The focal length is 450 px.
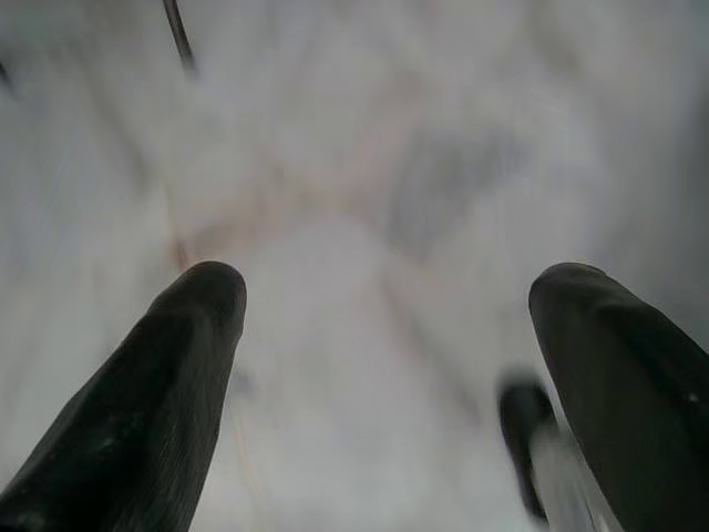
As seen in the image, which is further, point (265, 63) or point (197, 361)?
point (265, 63)

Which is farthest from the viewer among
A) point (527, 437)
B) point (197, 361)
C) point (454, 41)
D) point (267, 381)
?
point (454, 41)

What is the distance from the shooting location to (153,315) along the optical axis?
0.076 m

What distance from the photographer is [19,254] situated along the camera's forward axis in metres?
0.809

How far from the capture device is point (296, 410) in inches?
24.02

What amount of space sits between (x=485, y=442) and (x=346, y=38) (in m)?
0.684

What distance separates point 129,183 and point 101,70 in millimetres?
232

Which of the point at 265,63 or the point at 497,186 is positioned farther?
the point at 265,63

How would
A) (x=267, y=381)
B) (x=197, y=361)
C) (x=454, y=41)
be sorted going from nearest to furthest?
1. (x=197, y=361)
2. (x=267, y=381)
3. (x=454, y=41)

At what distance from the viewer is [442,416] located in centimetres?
58.0

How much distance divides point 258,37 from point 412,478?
0.757 m

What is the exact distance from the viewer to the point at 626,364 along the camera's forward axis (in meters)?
0.068

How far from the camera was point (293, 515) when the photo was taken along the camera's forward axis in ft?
1.933

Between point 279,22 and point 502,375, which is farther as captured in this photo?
point 279,22

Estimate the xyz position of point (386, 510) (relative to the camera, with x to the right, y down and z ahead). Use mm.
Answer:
(42, 308, 573)

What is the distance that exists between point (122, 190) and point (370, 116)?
0.456m

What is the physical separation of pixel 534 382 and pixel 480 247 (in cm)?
19.1

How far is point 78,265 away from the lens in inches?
30.93

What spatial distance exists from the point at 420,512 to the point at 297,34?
77.9 centimetres

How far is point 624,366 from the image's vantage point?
6.8 centimetres

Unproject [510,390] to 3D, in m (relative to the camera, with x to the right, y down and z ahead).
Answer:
(0.200, 0.151, 0.566)

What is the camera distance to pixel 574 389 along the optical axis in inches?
3.35

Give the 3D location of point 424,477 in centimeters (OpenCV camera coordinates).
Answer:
(9.2, 26.4, 57.1)
